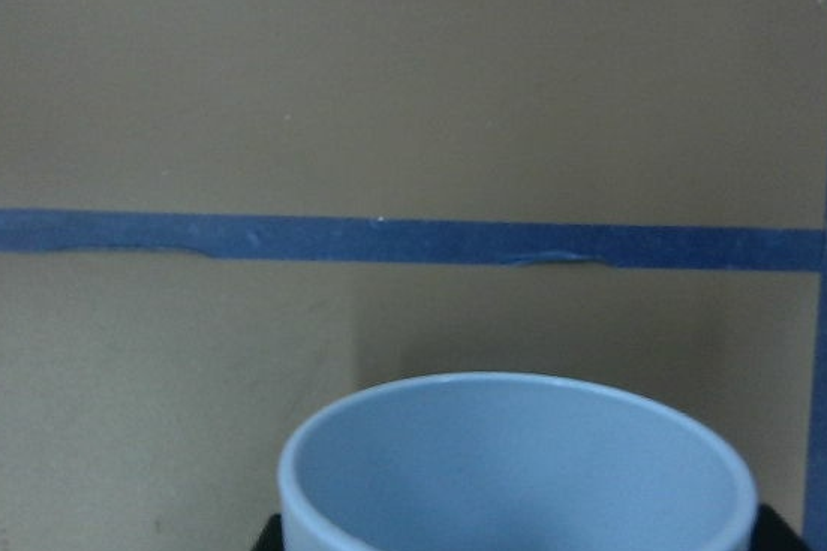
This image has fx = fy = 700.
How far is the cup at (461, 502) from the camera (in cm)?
13.5
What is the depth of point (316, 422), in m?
0.138
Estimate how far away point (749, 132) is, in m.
0.161
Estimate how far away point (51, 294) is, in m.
0.157
